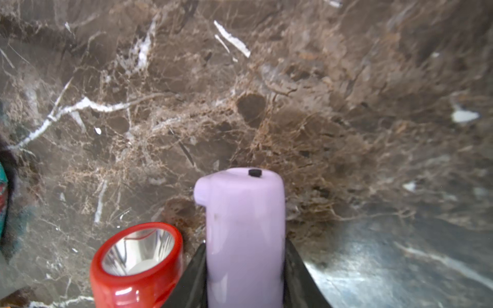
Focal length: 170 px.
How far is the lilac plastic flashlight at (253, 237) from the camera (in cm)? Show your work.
True size ≈ 3.3 cm
Opposite edges: (206, 237), (285, 237)
Size in pixels = 285 - 206 = 79 px
Distance from the camera = focal length · true size / size in pixels = 170 · 3.3 / 79 = 7.1 cm
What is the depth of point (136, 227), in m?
0.113
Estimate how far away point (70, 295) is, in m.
0.181
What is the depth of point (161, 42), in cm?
10.4
